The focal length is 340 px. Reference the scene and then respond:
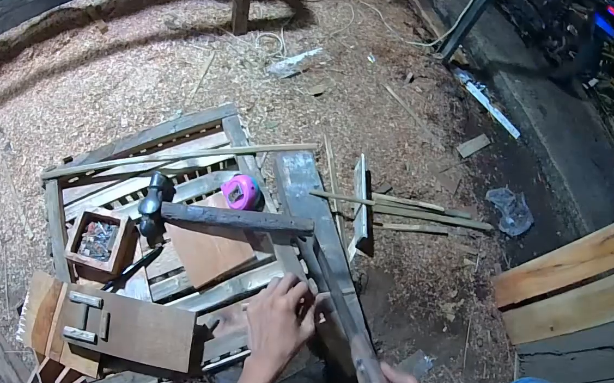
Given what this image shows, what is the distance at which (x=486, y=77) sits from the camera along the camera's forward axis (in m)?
1.636

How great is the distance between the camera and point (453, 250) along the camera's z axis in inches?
39.42

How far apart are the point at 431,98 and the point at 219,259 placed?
1174 millimetres

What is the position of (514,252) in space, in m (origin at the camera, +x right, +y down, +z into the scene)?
(0.783, 0.210, 1.081)

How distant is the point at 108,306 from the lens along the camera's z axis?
40.1 centimetres

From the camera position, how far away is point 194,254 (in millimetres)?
500

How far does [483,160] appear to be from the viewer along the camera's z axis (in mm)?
1268

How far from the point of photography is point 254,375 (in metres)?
0.375

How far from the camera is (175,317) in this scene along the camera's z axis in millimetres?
418

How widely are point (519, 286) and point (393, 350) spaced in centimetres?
44.1

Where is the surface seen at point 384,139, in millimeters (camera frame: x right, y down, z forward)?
(270, -186, 1158)

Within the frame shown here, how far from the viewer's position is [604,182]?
1.338m

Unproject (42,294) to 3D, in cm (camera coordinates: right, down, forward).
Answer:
(-43.0, 14.2, 39.6)

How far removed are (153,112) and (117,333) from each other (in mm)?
862

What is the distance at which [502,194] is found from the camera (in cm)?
120.3

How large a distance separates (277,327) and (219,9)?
1368 millimetres

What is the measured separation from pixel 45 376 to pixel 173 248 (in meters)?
0.534

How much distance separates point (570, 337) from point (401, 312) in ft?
1.771
